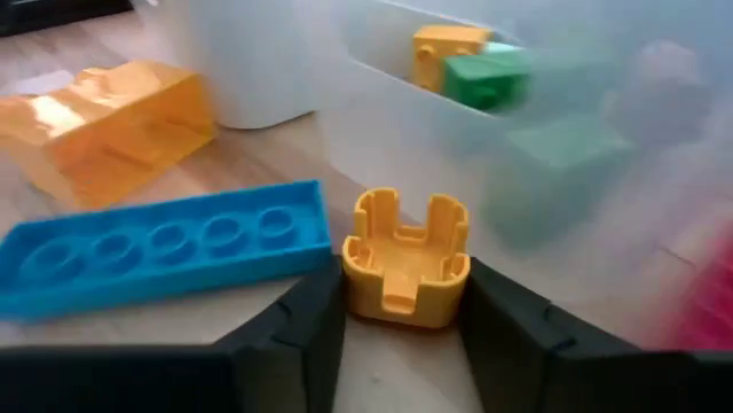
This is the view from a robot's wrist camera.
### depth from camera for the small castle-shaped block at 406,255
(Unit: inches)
4.3 inches.

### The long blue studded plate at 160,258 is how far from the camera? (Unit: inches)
4.1 inches.

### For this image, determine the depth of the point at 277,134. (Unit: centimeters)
16.9 centimeters.

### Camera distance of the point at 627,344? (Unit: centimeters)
6.1 centimeters.

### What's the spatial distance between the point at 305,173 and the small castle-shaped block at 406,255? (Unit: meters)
0.059 meters.

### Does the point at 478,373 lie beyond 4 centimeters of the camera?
Yes.

